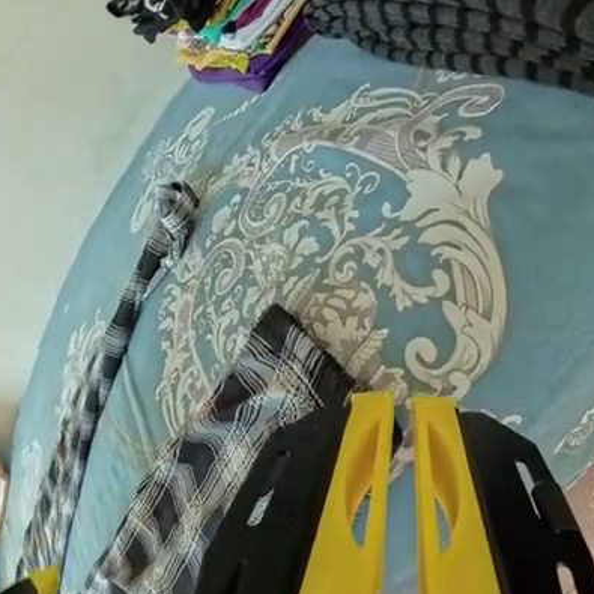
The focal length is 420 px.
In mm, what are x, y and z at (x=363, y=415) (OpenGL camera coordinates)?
(16, -29, -101)

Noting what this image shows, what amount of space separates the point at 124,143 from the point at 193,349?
2.198 feet

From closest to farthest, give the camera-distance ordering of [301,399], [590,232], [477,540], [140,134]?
[477,540]
[590,232]
[301,399]
[140,134]

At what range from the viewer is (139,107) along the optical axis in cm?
83.4

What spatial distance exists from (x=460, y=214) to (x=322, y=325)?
0.327 feet

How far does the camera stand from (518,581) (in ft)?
0.172

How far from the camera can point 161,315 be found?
43.9 cm

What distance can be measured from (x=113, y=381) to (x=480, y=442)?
0.492m

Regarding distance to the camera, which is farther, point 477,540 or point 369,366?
point 369,366

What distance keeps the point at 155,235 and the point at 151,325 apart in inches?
3.84

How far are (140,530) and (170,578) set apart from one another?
74mm

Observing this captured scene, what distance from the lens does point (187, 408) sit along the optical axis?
0.337 meters

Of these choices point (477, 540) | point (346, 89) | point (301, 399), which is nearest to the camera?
point (477, 540)

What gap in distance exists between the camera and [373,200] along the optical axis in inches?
10.13

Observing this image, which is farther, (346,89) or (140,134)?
(140,134)

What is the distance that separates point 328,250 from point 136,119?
755 mm

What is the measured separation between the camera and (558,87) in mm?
189

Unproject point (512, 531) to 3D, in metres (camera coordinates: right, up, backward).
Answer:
(0.039, -0.042, -0.062)

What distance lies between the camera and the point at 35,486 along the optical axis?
0.702 m

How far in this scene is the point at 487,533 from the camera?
0.206 ft

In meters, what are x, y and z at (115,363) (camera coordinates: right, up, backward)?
(-0.220, -0.068, -0.488)

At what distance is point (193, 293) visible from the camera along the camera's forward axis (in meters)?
0.400

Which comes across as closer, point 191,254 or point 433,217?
point 433,217
